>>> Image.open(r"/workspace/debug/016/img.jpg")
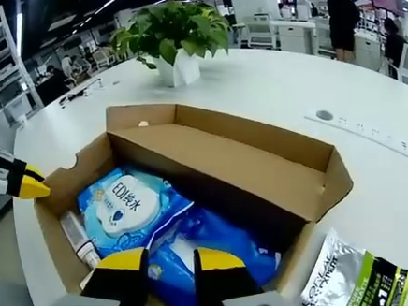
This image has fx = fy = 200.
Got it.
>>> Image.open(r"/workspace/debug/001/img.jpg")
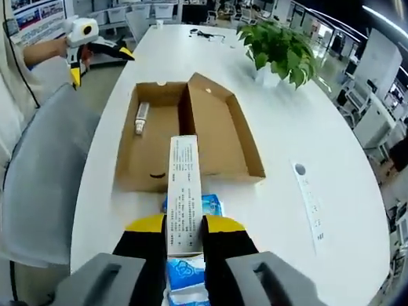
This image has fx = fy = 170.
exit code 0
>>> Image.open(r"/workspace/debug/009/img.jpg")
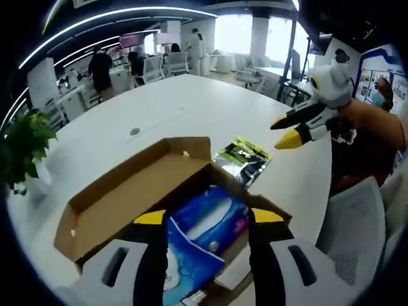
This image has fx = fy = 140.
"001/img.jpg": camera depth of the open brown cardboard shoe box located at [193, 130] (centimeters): 35.3
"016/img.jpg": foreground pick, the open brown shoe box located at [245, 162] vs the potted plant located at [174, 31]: open brown shoe box
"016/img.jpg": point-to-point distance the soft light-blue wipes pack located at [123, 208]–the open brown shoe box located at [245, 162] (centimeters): 15.0
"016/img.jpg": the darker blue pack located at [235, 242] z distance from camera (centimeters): 15.0
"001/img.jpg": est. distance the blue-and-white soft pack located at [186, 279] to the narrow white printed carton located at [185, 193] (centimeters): 20.7
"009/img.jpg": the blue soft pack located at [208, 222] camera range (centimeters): 17.3
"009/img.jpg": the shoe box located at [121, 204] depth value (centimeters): 17.8
